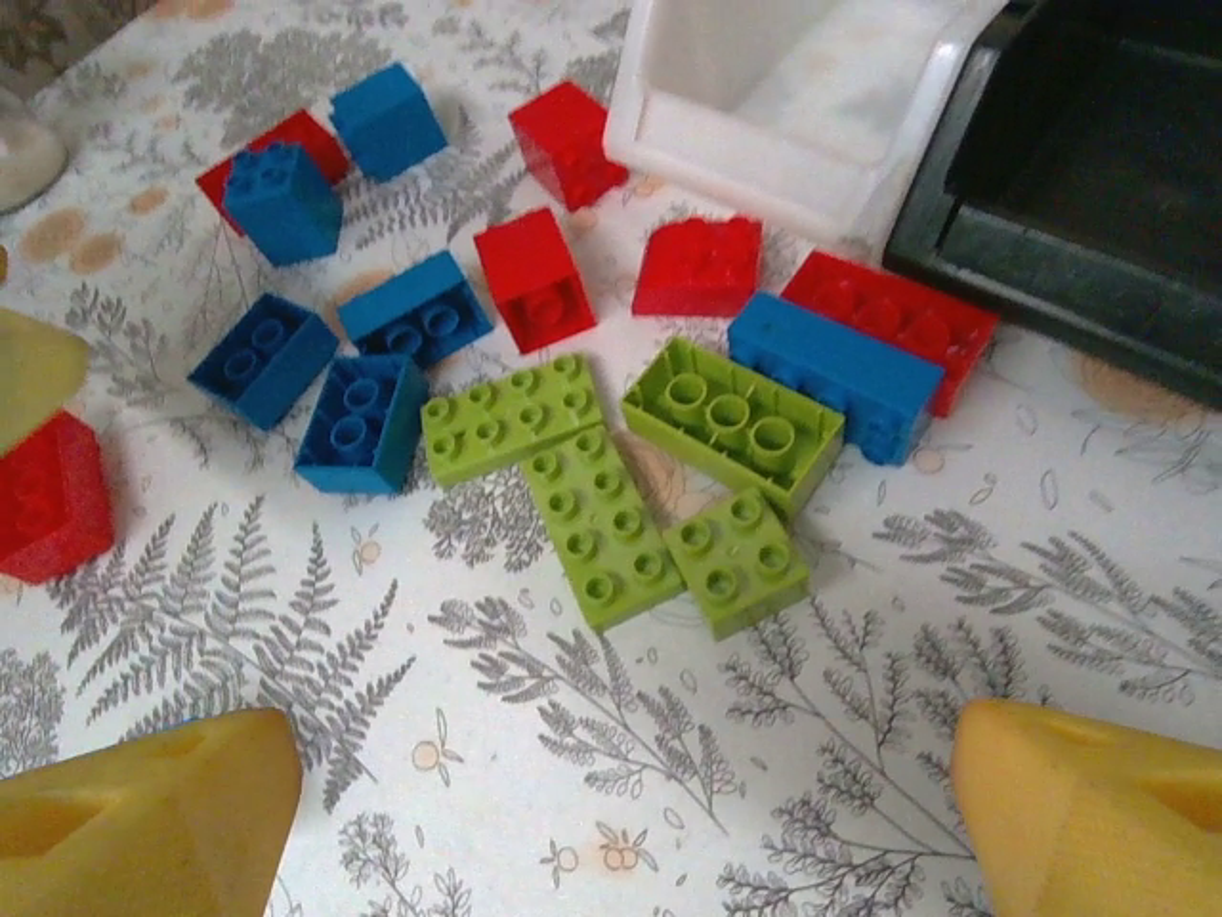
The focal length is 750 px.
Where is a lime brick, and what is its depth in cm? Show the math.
Location: (621, 572)
Edge pixels: (556, 549), (645, 506)
Size in pixels = √((645 - 556)² + (549 - 506)²) = 99 px
Real size ≈ 3.1 cm
Distance from the camera = focal length · real size / size in pixels = 750 · 3.1 / 99 = 23.5 cm
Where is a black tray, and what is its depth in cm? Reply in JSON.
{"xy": [1062, 209], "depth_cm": 26.5}
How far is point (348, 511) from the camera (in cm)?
27.0
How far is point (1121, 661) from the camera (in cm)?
19.6
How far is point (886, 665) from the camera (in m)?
0.21
